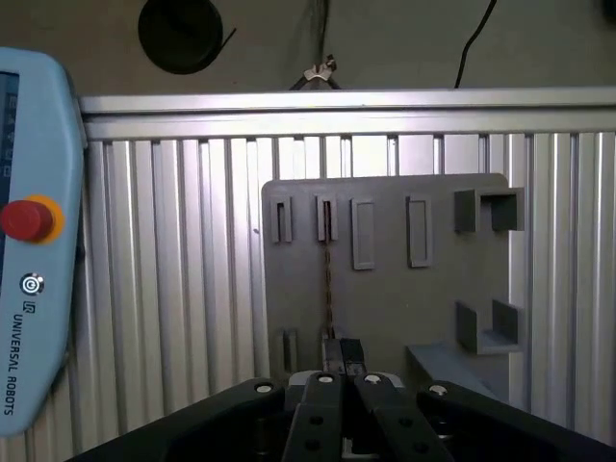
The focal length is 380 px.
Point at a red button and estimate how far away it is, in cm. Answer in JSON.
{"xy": [26, 220], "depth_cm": 26.4}
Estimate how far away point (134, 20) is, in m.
1.090
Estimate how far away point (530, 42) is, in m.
1.113
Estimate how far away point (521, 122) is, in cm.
32.3
